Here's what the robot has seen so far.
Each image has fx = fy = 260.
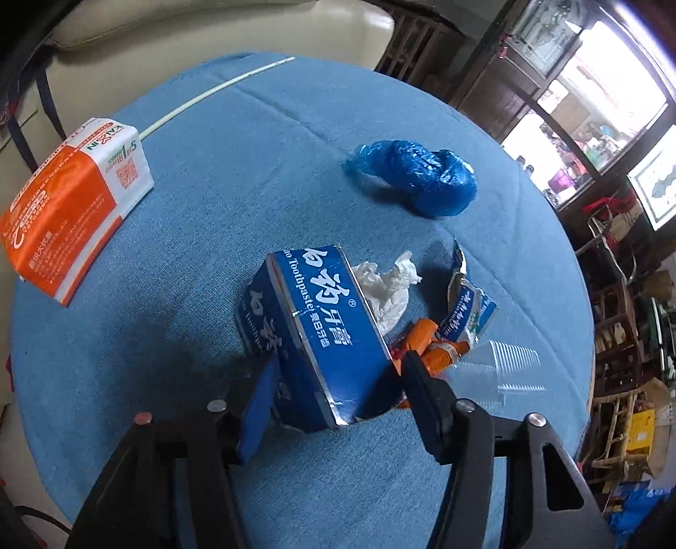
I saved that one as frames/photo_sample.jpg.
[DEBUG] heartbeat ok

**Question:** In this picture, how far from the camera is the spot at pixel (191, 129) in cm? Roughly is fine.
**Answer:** 21 cm

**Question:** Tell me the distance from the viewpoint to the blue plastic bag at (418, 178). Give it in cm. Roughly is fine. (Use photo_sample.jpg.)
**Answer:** 20 cm

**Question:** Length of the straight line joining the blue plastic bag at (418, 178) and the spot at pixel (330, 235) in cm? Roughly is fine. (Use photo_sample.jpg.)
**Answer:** 9 cm

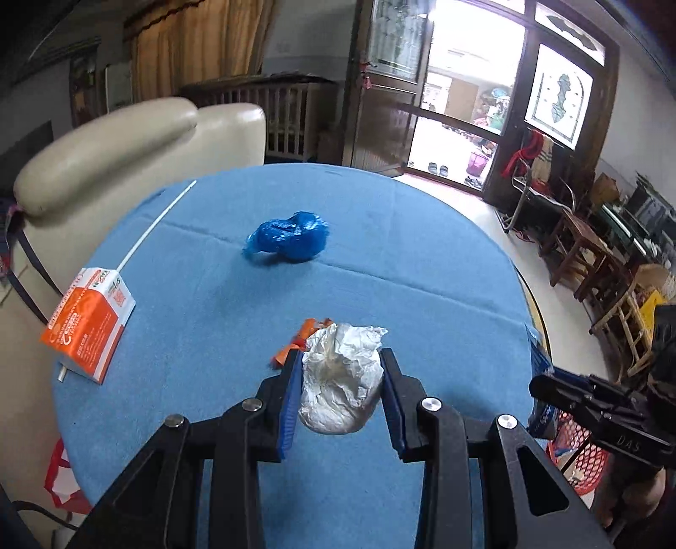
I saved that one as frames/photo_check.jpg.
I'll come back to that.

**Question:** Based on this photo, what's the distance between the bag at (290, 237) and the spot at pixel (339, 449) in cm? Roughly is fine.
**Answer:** 26 cm

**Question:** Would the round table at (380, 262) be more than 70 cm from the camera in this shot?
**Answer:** No

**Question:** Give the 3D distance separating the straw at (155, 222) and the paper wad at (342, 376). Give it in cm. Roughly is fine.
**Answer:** 52 cm

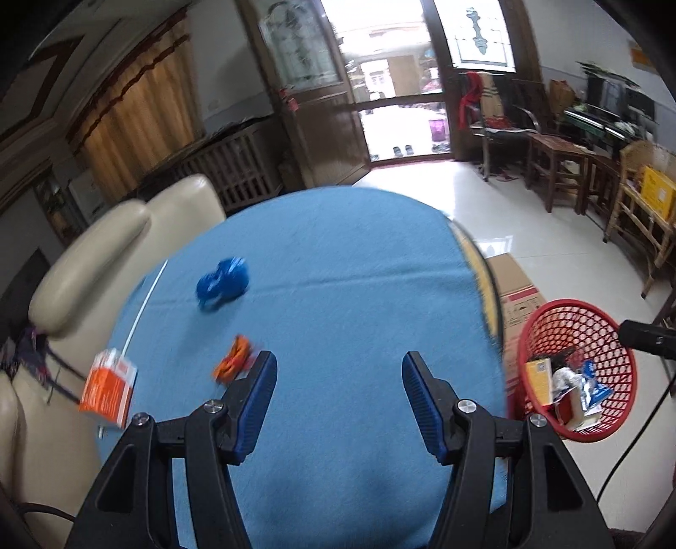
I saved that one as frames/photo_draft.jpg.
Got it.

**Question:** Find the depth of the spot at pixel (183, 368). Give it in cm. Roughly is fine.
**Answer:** 36 cm

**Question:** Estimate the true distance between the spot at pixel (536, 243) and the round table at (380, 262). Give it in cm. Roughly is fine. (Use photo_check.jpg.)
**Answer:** 231 cm

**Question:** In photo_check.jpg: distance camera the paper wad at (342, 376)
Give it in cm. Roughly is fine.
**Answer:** 11 cm

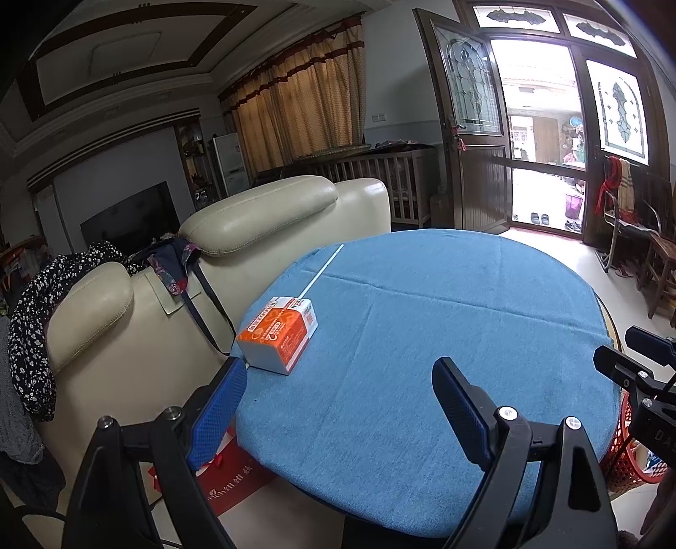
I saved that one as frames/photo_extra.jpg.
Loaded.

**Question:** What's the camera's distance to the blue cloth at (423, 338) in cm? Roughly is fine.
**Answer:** 43 cm

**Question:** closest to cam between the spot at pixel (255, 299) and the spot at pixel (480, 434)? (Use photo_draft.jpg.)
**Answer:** The spot at pixel (480, 434)

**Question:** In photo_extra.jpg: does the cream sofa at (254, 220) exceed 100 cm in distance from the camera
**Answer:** No

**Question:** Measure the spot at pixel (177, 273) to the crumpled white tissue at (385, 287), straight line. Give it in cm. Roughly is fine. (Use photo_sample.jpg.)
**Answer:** 14 cm

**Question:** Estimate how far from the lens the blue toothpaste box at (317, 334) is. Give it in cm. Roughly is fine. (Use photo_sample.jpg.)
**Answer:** 11 cm

